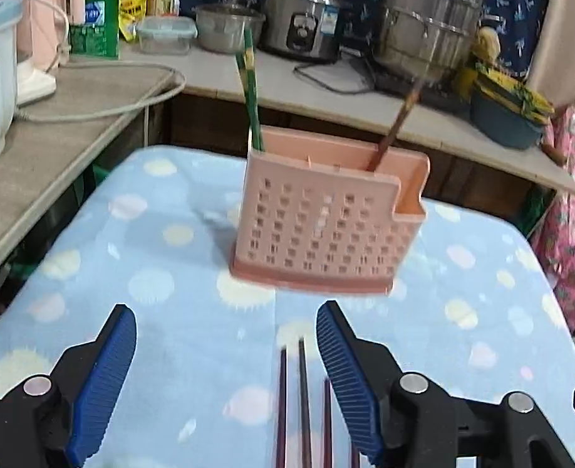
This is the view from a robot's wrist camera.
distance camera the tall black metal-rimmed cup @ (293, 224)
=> I'd need a view that shows the tall black metal-rimmed cup, and this one doesn't.
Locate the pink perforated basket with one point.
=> (324, 233)
